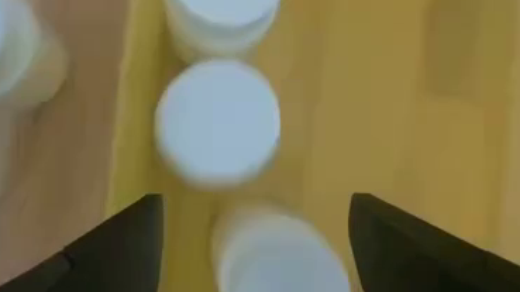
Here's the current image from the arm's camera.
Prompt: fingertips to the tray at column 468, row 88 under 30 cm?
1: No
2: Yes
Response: 2: Yes

